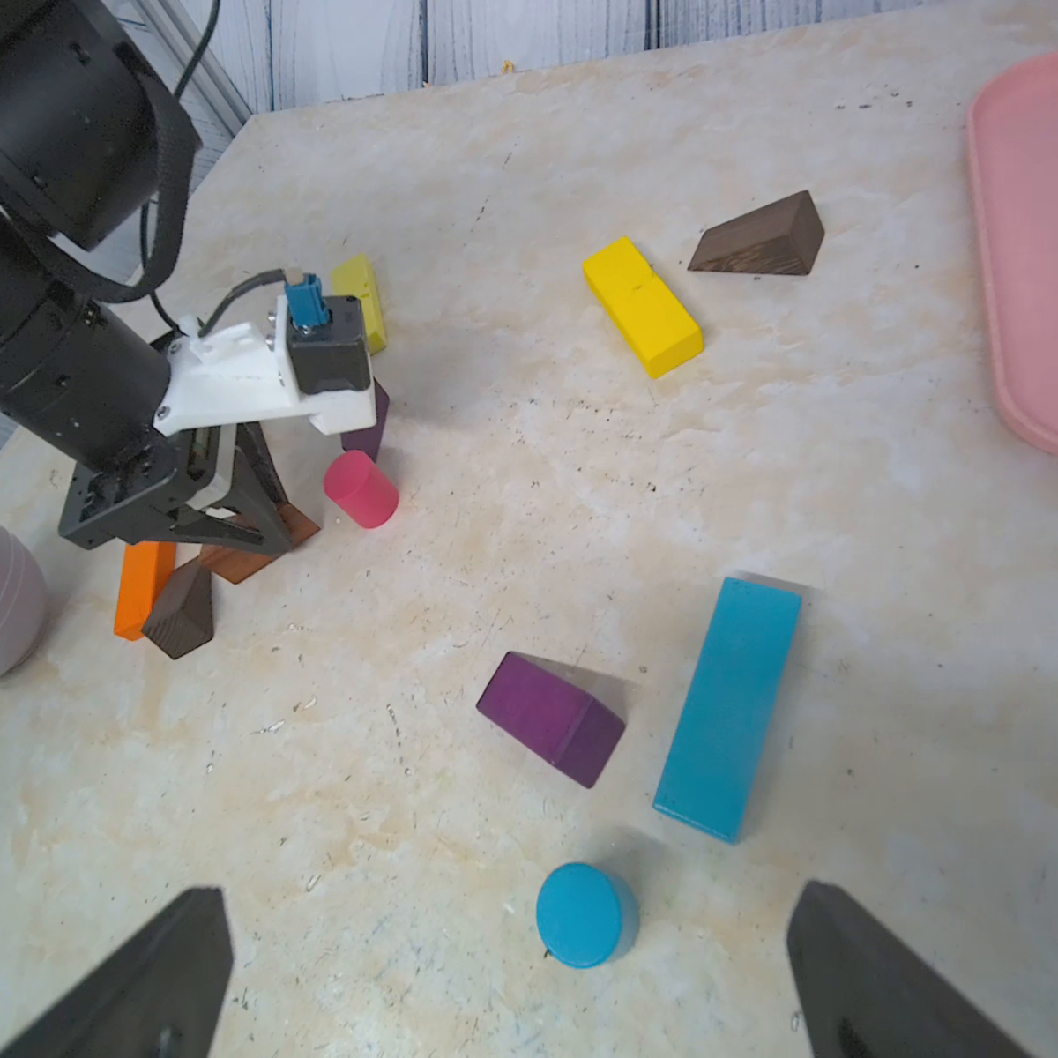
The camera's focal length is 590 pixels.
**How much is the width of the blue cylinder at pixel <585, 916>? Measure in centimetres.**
3.3 centimetres.

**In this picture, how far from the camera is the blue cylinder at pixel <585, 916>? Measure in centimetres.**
19.3 centimetres.

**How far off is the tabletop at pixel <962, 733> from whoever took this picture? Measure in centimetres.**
20.0 centimetres.

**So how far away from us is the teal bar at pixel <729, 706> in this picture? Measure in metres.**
0.219 metres.

